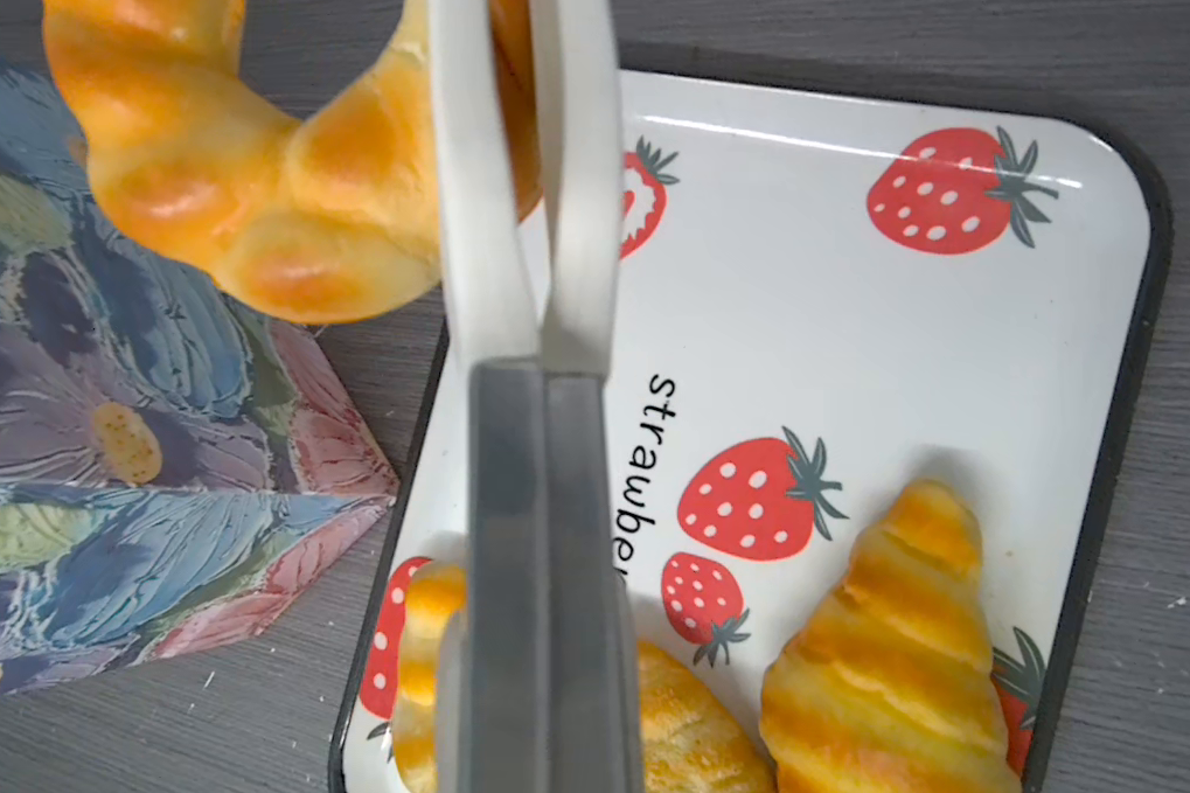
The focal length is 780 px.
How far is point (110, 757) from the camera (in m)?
0.425
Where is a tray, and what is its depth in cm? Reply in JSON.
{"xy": [938, 338], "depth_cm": 30.1}
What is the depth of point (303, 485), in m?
0.308
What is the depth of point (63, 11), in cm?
12.0
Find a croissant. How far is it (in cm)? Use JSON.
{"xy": [704, 766], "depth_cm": 28.0}
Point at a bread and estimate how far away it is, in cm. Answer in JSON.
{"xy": [883, 712], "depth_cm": 25.4}
